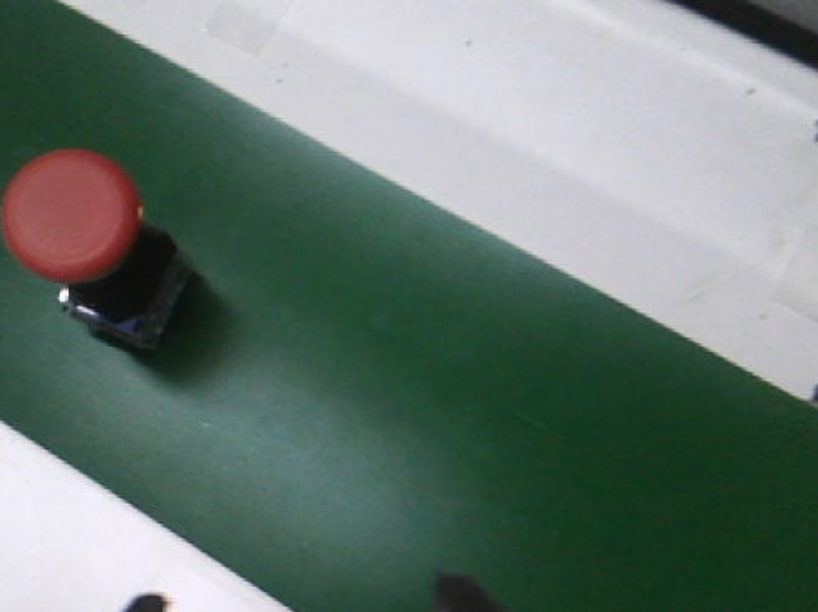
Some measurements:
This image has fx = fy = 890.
9 cm wide hole, the red button at [73, 212] pass or not
Return a boolean.
Answer:
true
